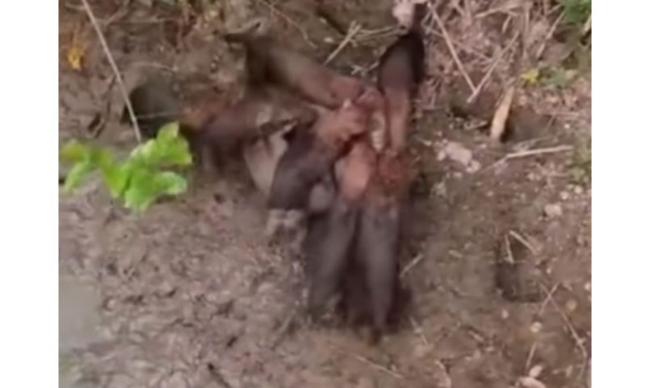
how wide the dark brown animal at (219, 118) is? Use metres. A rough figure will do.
It's about 0.2 m across.
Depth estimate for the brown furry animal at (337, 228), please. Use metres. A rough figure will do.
I'd estimate 4.5 m.
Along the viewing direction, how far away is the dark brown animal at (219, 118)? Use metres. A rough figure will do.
Maybe 4.5 m.
